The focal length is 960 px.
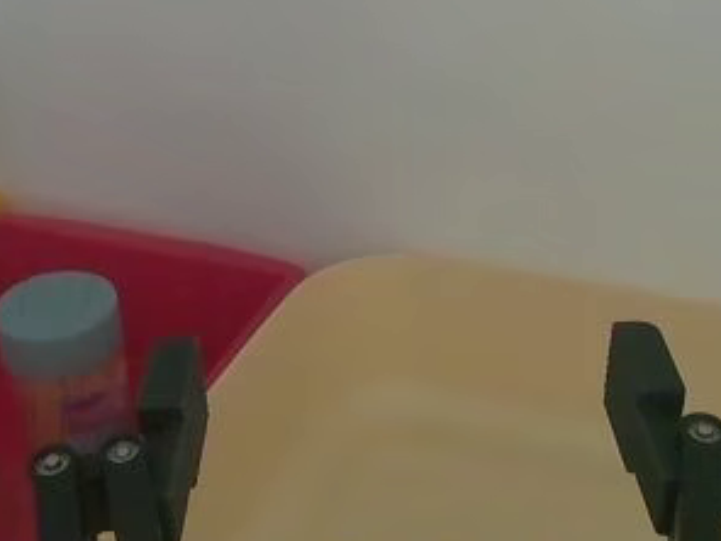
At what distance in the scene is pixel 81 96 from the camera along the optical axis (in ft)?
1.550

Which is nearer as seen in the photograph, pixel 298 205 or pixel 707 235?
pixel 707 235

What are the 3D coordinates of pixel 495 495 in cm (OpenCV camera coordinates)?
(5.8, 9.5, 41.7)

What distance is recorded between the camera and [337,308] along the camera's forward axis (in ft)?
1.424

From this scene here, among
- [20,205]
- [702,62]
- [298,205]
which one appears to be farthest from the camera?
[20,205]

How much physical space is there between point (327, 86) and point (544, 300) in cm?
13.4

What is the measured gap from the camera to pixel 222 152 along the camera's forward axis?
462mm

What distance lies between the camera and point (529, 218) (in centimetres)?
42.2

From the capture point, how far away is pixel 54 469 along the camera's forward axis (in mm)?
150

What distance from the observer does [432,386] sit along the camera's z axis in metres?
0.457

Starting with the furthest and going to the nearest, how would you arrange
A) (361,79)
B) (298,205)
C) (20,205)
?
1. (20,205)
2. (298,205)
3. (361,79)

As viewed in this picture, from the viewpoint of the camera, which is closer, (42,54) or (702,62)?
(702,62)

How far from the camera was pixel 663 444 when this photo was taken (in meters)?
0.155

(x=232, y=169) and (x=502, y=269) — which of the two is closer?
(x=502, y=269)

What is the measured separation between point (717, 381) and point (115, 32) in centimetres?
31.3

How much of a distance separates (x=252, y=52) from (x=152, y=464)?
11.96 inches

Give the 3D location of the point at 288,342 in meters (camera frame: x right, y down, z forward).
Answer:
(-0.030, 0.030, 0.412)

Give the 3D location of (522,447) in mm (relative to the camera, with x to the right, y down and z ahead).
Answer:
(73, 78, 438)

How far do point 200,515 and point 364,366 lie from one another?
4.67 inches

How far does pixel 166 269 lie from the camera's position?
458 millimetres

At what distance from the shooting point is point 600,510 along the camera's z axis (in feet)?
1.341

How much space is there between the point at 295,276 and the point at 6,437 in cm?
15.1

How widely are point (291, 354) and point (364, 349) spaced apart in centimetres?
4.9
